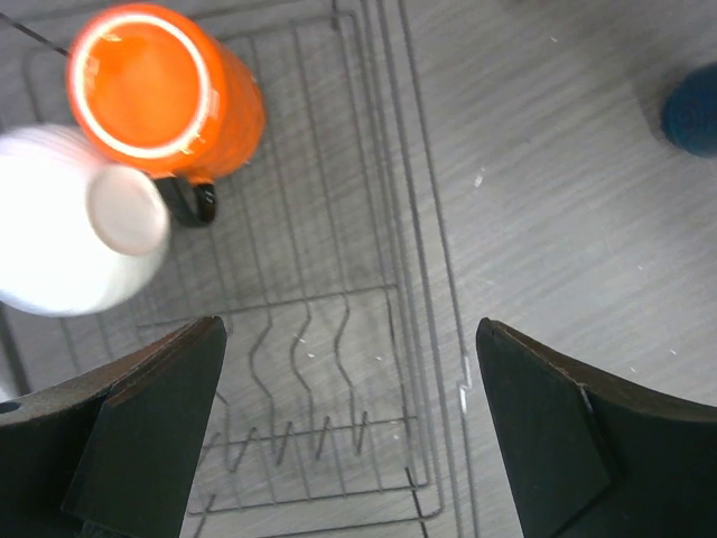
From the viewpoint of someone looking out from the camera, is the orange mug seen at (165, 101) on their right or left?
left
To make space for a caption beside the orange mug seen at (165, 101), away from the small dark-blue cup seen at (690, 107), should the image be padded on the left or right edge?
left
